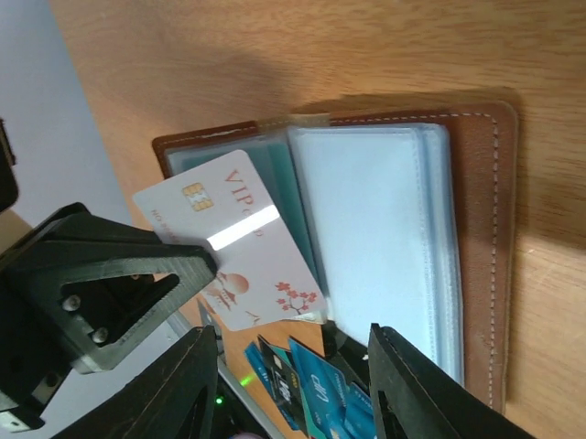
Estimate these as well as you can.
* **3D dist the white card @ x=239, y=248 to point x=220, y=152:** 42mm
* **3D dist point x=130, y=234 to point x=30, y=327:** 57mm
* **point x=130, y=234 depth estimate:** 165mm
* **Euclidean distance point x=159, y=177 to point x=518, y=313:** 310mm
* **the white card @ x=239, y=248 distance from lens:** 155mm
* **range to point x=220, y=152:** 156mm
